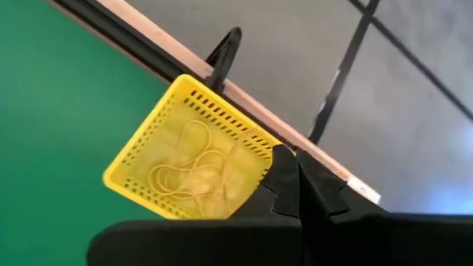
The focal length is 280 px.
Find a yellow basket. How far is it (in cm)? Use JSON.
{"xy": [190, 166], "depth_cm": 28.9}
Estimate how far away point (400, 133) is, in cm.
167.6
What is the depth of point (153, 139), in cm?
27.5
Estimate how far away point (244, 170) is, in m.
0.32
